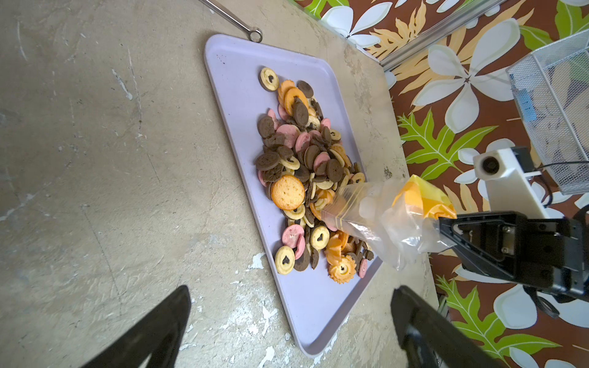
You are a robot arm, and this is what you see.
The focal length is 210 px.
* **tool tip to the tray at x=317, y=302 along axis:** 5 inches
* **the ziploc bag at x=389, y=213 distance from fingertips:** 6 inches
* **jaw alignment to the tray:** Right: 1 inch and down: 7 inches
